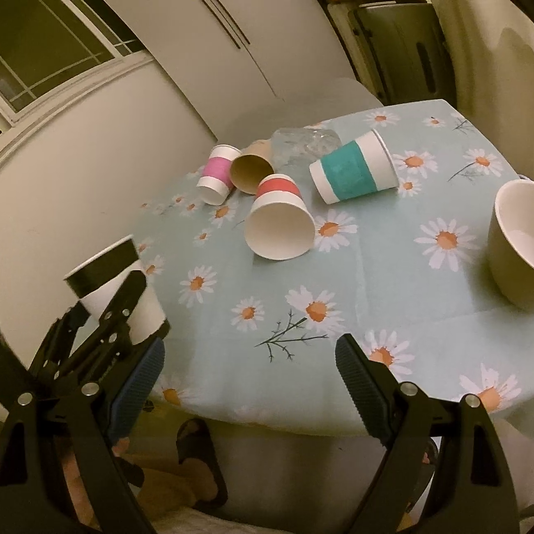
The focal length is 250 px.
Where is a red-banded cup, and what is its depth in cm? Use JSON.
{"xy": [278, 222], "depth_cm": 24.5}
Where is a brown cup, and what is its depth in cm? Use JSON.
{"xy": [251, 171], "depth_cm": 36.5}
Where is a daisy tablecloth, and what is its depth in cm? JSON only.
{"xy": [374, 288], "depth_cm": 20.6}
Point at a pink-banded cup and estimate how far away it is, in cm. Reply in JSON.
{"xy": [218, 175], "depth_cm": 38.5}
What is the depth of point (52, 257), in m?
0.643
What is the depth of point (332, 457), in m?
0.440
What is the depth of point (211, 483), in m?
0.471
